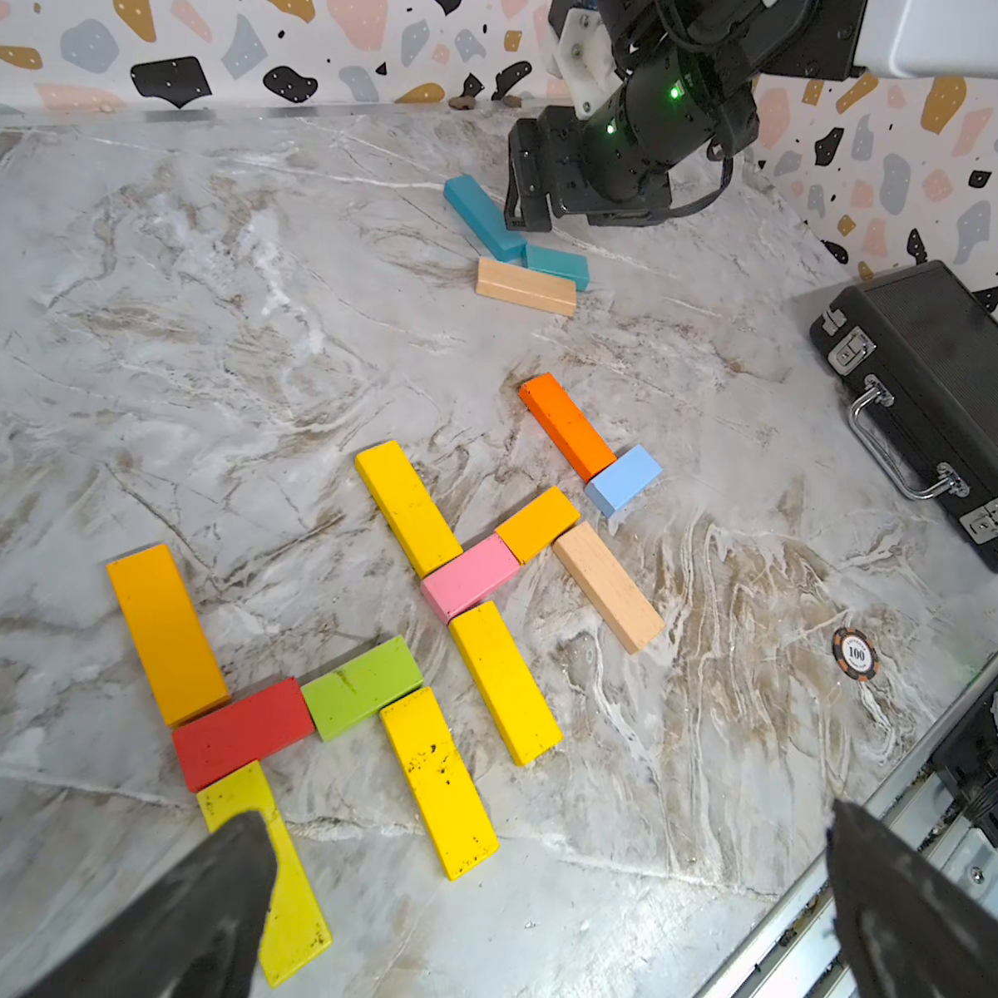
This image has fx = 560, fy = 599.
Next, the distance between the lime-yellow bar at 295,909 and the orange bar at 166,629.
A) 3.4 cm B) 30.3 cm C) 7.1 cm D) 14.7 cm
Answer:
D)
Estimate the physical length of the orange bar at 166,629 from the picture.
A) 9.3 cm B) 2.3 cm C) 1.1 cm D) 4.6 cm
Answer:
A)
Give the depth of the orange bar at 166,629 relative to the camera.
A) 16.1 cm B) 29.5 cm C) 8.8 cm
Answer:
B)
